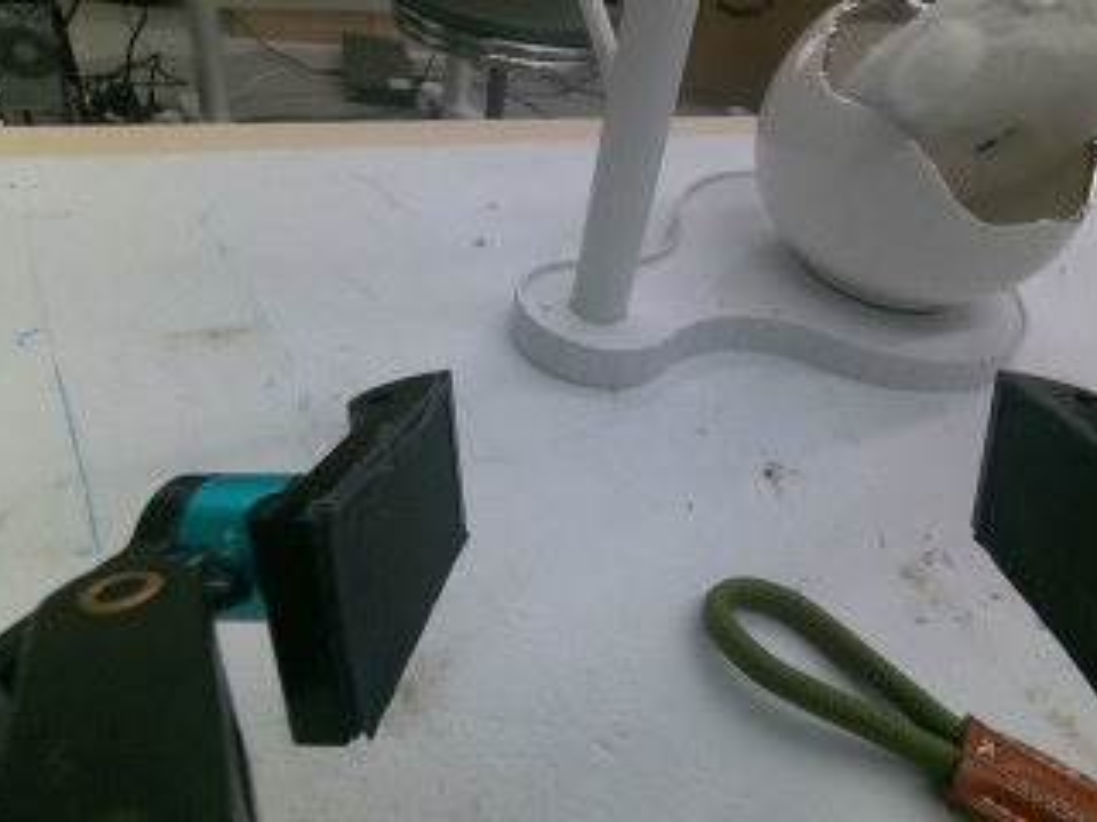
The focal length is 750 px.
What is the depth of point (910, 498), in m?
0.24
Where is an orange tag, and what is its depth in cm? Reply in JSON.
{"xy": [1016, 786], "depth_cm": 15.7}
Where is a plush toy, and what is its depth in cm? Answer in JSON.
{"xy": [1006, 77], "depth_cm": 23.3}
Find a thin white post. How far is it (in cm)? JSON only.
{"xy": [601, 285], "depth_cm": 24.7}
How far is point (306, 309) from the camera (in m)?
0.24
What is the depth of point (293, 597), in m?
0.07
